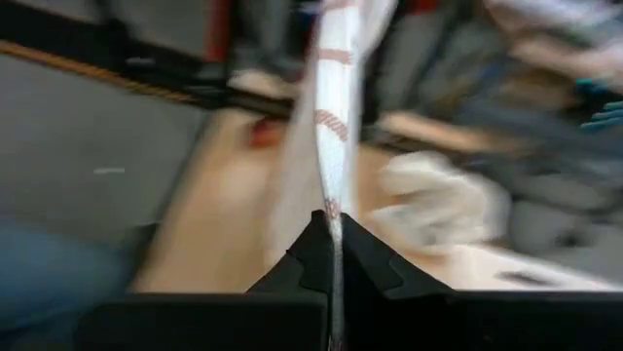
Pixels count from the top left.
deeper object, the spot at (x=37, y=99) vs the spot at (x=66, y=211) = spot at (x=37, y=99)
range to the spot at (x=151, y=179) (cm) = 146
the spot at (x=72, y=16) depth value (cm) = 204
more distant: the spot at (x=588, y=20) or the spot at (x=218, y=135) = spot at (x=588, y=20)
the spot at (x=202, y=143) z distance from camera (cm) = 71
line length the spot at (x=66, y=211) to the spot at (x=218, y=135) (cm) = 97
